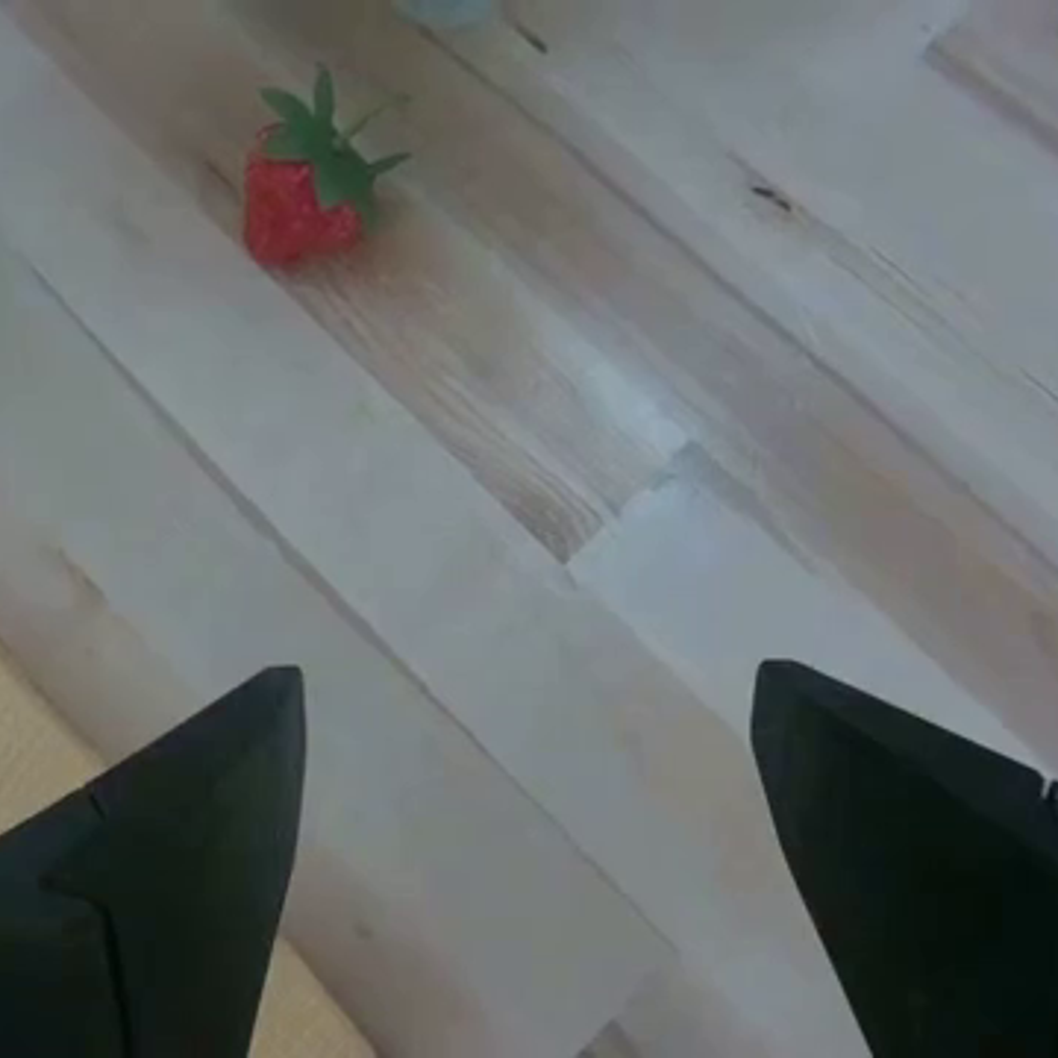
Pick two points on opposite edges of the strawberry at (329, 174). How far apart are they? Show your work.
Real size ≈ 3.0 cm
Opposite edges: (251, 157), (375, 184)
Apparent size = √((375 − 251)² + (184 − 157)²) = 127 px
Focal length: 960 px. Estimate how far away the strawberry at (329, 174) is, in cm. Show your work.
Distance from the camera = focal length × real size ÷ apparent size = 960 × 3.0 ÷ 127 = 22.7 cm
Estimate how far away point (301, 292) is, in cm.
24.8
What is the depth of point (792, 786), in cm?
9.6
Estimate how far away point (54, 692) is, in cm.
23.9
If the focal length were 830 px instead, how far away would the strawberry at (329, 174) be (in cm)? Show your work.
Distance from the camera = focal length × real size ÷ apparent size = 830 × 3.0 ÷ 127 = 19.6 cm
